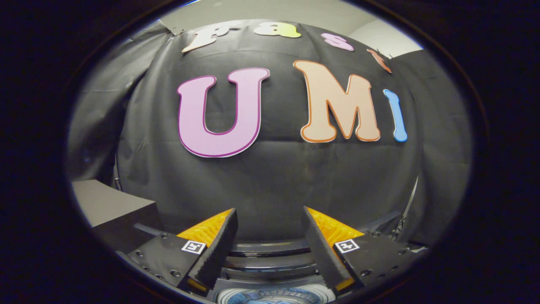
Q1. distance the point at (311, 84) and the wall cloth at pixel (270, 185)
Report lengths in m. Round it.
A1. 0.34 metres

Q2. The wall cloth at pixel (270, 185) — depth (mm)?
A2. 339 millimetres

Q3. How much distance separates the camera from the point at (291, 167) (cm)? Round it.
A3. 34 centimetres

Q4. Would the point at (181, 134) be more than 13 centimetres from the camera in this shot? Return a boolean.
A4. true

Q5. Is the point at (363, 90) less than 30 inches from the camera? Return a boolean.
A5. true

